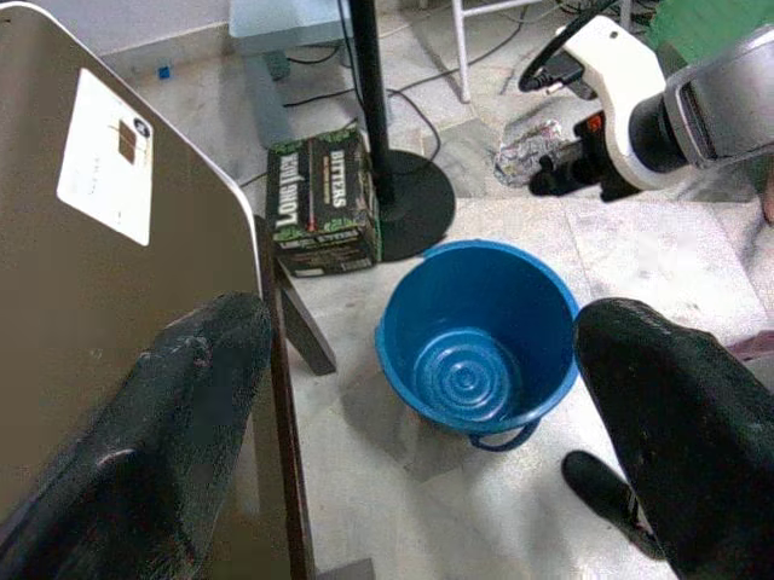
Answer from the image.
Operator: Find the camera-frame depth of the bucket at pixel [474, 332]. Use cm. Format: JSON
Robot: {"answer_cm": 86.7}
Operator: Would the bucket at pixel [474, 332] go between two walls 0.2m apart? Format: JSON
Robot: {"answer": false}
